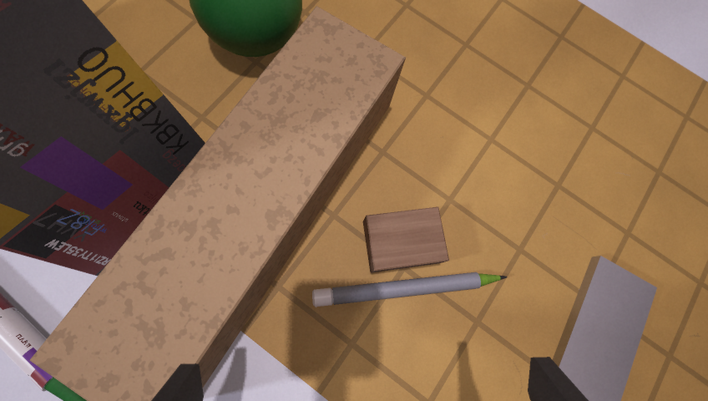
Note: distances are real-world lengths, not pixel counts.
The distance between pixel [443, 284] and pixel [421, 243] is 1 inch.
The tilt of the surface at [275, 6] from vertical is 28 deg.
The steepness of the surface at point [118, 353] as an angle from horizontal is 0 deg.
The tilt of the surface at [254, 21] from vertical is 27 deg.
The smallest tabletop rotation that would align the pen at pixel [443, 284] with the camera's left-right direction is 6 deg.
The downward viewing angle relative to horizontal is 75 deg.
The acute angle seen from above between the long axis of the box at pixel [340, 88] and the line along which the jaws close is 57 deg.
